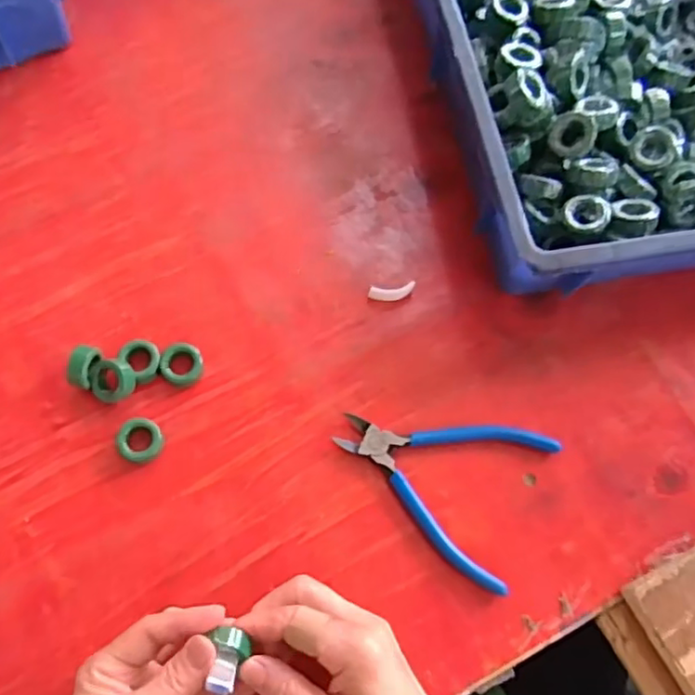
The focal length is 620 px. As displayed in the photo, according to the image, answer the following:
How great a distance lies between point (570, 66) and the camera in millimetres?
488

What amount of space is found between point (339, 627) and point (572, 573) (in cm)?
18.4

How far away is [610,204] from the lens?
465 millimetres

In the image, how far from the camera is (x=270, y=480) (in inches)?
16.64

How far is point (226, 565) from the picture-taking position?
401mm

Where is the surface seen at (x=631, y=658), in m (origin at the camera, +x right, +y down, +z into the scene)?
(0.186, 0.209, 0.414)

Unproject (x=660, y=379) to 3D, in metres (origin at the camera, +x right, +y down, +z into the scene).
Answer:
(0.225, 0.028, 0.480)

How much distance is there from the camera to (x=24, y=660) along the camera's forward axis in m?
0.366

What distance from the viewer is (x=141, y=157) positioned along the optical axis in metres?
0.511

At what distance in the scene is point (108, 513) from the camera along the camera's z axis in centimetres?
40.4

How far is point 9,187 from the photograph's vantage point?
1.606 feet

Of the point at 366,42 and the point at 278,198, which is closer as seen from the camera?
the point at 278,198

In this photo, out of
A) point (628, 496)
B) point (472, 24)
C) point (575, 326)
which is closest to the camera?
point (628, 496)

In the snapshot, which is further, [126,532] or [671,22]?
[671,22]

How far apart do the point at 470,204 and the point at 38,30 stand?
384 mm

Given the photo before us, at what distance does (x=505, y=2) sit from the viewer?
531 millimetres

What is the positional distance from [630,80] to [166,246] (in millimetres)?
371

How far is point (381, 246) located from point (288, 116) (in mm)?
134

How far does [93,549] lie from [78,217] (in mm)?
255

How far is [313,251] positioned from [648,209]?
23.4 centimetres

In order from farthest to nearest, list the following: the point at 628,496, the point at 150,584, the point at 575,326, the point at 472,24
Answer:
the point at 472,24 → the point at 575,326 → the point at 628,496 → the point at 150,584

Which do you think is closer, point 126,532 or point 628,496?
point 126,532

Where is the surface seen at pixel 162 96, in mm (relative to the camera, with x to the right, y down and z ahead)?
(-159, -207, 536)
